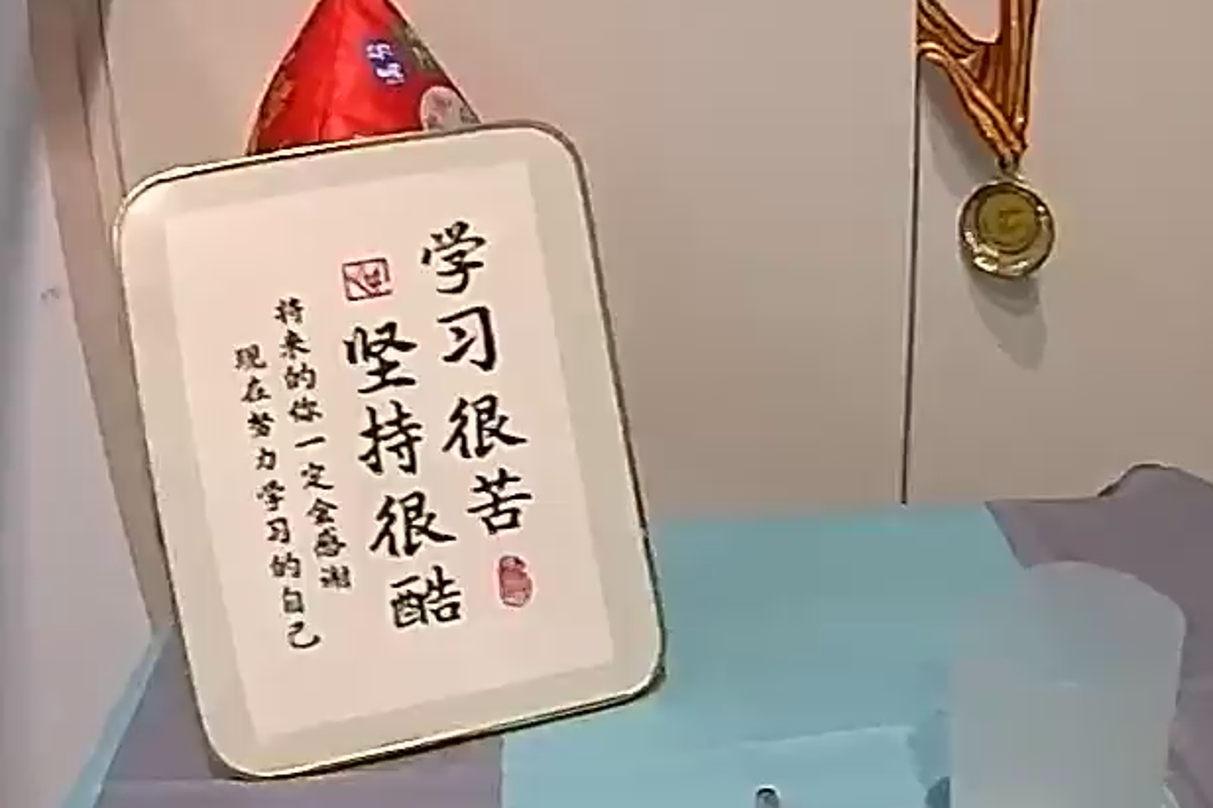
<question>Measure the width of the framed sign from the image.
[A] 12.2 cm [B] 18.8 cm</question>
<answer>B</answer>
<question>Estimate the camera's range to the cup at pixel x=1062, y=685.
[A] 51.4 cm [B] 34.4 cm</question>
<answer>B</answer>
